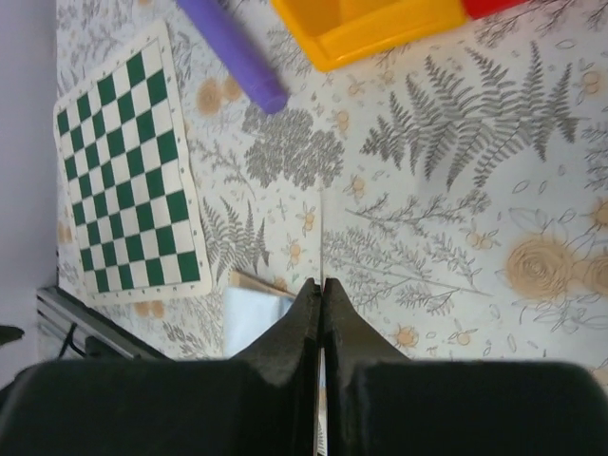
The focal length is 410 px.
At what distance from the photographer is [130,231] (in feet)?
1.89

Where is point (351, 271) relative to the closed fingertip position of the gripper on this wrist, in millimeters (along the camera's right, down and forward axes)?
(35, 18, 213)

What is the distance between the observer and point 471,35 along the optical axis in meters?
0.28

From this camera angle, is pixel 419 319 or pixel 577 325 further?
pixel 419 319

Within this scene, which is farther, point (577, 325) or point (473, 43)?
point (473, 43)

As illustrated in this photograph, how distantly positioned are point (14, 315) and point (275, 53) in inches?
28.64

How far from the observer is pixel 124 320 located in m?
0.61

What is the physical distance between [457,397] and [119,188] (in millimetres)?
617

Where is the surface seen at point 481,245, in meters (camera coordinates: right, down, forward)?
(0.128, 0.013, 0.290)

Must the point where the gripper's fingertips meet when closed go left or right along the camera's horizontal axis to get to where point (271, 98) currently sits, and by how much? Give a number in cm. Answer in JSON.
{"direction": "left", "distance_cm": 3.6}

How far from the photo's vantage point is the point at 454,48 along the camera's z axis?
11.40 inches

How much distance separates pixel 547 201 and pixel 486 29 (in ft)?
0.41

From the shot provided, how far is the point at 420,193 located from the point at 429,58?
0.10 m

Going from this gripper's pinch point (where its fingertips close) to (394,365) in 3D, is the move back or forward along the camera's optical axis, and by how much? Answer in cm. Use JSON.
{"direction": "back", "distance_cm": 11.6}

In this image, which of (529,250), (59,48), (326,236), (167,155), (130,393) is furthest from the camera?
(59,48)

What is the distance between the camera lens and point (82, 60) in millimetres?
619

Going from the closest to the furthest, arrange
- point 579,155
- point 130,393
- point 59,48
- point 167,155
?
point 130,393 → point 579,155 → point 167,155 → point 59,48

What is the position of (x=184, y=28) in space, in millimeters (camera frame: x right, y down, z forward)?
(-134, -224, 470)

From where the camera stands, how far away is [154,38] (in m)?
0.51

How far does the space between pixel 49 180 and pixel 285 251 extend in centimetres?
60.0

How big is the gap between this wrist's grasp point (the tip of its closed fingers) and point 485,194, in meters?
0.19

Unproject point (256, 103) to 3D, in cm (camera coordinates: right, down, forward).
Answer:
(-4.3, -11.5, 38.2)

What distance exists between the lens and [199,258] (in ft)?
1.61

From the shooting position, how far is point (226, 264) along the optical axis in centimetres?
46.2

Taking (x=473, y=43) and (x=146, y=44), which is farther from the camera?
(x=146, y=44)

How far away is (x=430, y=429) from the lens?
2.9 centimetres

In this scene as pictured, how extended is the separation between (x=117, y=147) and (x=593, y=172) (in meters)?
0.55
